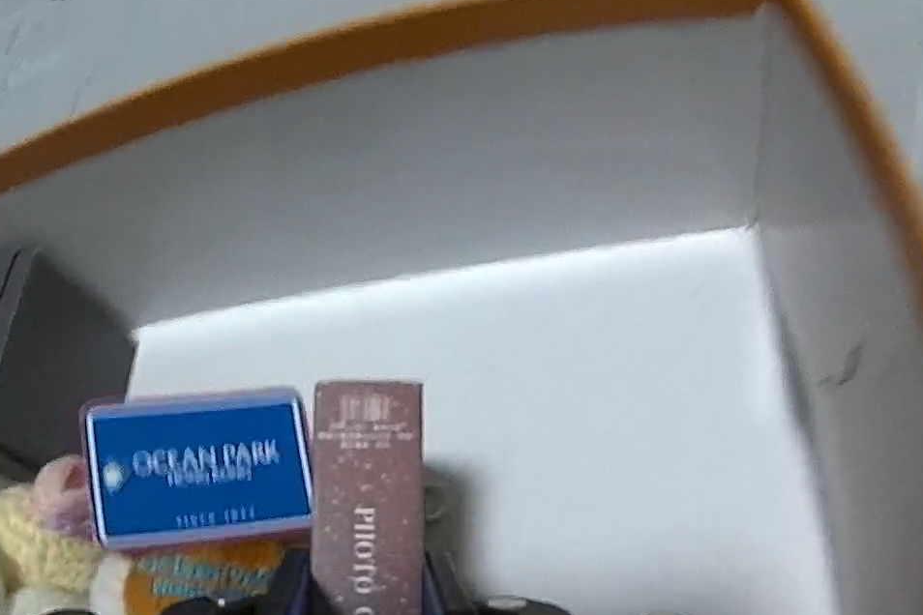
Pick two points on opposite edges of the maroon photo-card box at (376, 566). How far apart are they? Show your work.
Real size ≈ 2.1 cm
Edge pixels: (310, 568), (424, 566)
Apparent size = √((424 − 310)² + (568 − 566)²) = 114 px
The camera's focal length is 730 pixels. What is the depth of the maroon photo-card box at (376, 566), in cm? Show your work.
Depth = focal length × real size / apparent size = 730 × 2.1 / 114 = 13.4 cm
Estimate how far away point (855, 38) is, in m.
0.266
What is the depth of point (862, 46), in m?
0.263
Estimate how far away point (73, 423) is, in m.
0.257
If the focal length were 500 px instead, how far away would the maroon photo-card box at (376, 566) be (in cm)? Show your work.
Depth = focal length × real size / apparent size = 500 × 2.1 / 114 = 9.2 cm
